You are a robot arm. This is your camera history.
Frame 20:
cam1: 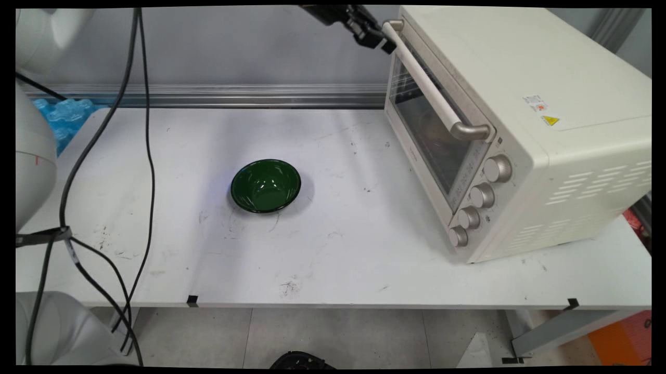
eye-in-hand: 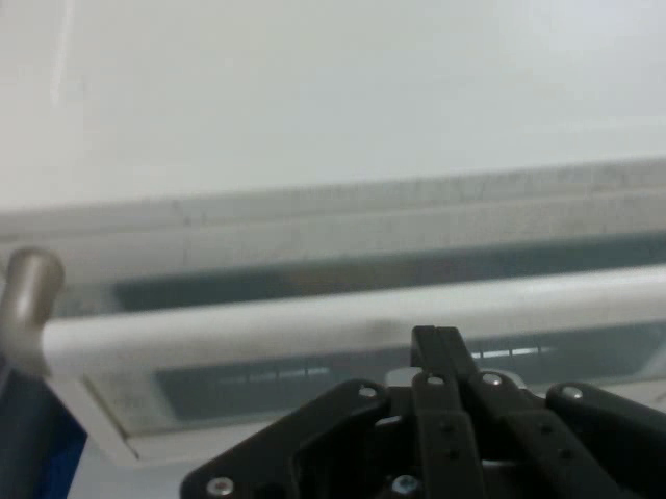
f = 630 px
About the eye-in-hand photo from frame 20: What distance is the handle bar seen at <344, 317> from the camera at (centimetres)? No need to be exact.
24 centimetres
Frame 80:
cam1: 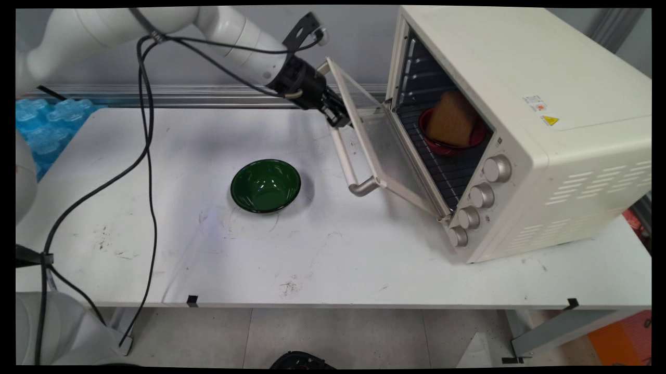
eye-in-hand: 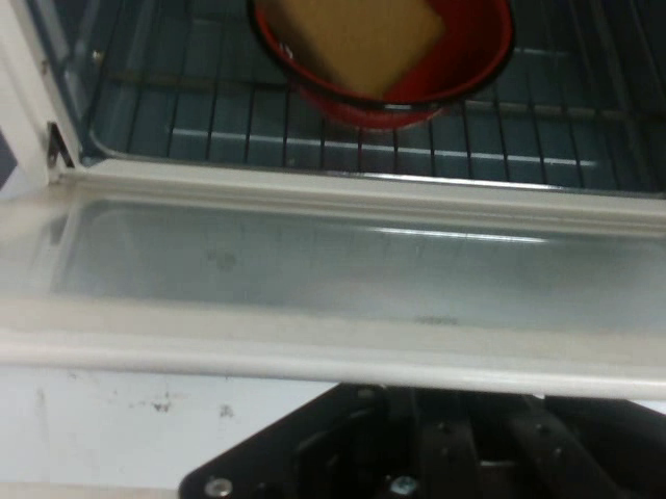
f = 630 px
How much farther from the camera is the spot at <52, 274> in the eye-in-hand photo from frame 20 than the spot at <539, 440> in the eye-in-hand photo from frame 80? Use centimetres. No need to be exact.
14 centimetres
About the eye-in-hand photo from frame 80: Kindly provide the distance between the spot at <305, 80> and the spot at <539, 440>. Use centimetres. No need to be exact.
25 centimetres
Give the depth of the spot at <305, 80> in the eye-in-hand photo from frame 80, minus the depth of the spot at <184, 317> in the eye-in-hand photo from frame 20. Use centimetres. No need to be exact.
8 centimetres
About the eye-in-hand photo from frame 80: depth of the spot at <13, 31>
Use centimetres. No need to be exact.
26 centimetres
